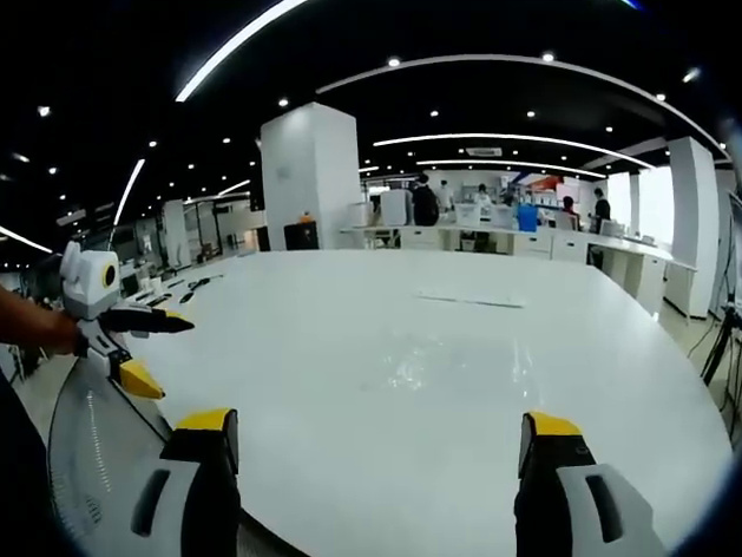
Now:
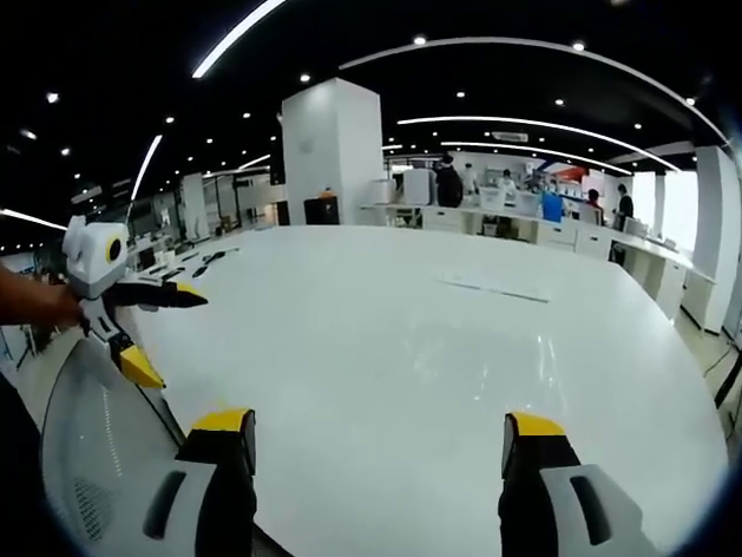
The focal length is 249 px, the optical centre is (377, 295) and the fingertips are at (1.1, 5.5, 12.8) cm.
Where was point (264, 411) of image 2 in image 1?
[251, 424]
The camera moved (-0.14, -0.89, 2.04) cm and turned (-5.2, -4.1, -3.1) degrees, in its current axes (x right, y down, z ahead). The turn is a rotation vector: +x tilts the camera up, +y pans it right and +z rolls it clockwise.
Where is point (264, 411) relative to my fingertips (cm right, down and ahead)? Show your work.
Match in image 1: (251, 424)
Lens distortion: too large to triangulate
Estimated depth ~ 26.0 cm
Right of the camera ~ -13.9 cm
Down from the camera ~ 14.2 cm
From the fingertips = (right, down, depth) - fingertips = (-13.9, 14.2, 26.0) - (1.1, 5.5, 12.8) = (-15.0, 8.7, 13.2) cm
Is that point where the fingertips would close? no
